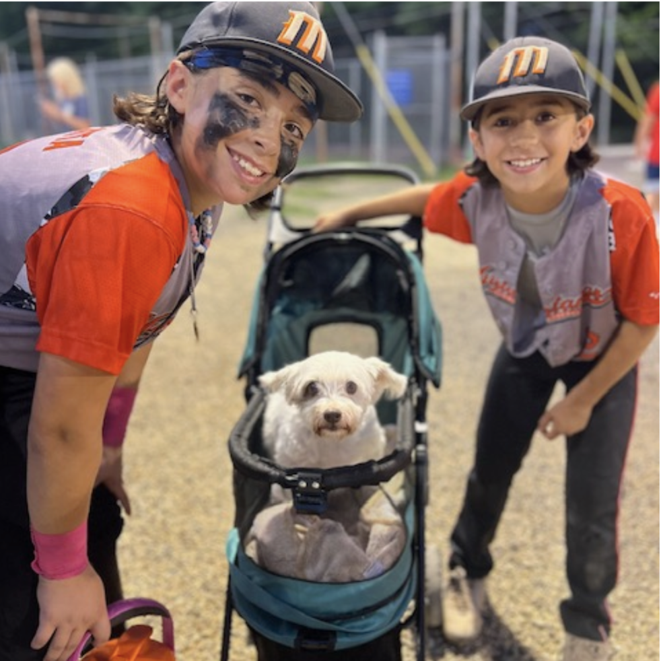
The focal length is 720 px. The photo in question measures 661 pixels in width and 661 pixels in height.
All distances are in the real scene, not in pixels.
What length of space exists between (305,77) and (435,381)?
1.29m

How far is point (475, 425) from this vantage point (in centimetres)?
448

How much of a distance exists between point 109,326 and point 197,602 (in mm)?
2015

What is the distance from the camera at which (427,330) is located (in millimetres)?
2785

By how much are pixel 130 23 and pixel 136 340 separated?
31213 mm

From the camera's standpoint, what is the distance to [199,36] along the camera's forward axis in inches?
62.7

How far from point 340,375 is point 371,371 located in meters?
0.14

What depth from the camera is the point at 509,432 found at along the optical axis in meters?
2.78

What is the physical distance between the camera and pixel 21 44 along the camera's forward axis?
37000mm

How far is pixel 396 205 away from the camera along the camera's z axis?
3.03 m

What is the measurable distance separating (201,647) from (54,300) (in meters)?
1.92

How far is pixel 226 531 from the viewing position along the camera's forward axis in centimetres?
342

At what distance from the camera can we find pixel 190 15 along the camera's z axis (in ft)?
105

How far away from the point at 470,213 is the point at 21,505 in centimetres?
183

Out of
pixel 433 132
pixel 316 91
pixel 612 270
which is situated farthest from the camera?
pixel 433 132

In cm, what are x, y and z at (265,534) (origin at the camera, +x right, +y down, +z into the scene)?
(-19, 59, 207)

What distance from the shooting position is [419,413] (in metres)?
2.62

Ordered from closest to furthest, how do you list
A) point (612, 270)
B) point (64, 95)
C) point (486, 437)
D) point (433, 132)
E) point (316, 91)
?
point (316, 91)
point (612, 270)
point (486, 437)
point (64, 95)
point (433, 132)

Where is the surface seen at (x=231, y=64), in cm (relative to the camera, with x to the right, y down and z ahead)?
(-22, -58, 156)

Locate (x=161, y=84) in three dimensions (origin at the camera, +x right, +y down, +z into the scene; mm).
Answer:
(-412, -600, 1752)

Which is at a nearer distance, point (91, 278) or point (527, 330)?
point (91, 278)

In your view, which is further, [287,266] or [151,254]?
[287,266]

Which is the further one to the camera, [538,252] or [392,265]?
[392,265]
